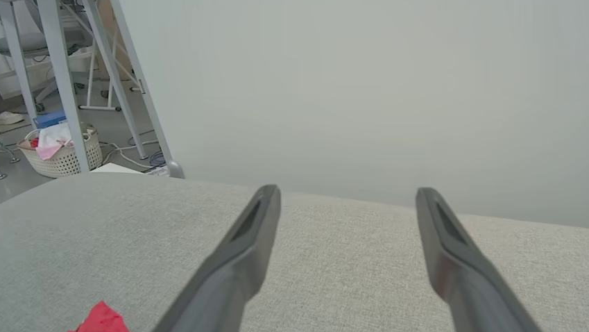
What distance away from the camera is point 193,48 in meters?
0.73

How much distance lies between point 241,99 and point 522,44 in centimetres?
52.8

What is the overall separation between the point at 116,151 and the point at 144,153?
0.20 metres

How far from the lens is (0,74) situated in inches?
99.01

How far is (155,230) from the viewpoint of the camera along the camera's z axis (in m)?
0.43

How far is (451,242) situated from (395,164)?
590 millimetres

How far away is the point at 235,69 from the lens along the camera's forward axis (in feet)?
2.33

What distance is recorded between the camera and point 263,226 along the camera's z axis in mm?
92

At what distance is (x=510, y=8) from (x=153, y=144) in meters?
1.67

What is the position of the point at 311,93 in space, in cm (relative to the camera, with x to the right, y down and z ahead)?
(3.2, -13.9, 65.7)

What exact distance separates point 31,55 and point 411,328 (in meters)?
3.00

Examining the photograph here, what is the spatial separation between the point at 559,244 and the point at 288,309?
0.29 meters

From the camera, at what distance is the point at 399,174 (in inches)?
25.73

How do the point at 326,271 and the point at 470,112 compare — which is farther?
the point at 470,112

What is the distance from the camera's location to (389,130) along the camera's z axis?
619 mm

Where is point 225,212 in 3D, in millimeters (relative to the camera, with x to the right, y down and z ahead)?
(-89, 61, 459)

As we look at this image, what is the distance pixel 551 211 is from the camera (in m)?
0.55

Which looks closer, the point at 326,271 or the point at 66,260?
the point at 326,271

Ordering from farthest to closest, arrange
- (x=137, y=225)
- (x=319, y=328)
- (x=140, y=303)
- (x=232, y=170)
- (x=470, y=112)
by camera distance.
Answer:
(x=232, y=170)
(x=470, y=112)
(x=137, y=225)
(x=140, y=303)
(x=319, y=328)

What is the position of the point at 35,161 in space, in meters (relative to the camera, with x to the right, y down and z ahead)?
(-1.114, -0.019, 1.569)

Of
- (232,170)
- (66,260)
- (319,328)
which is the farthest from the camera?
(232,170)

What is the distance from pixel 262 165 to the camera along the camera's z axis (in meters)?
0.81

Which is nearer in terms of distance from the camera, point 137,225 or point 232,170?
point 137,225
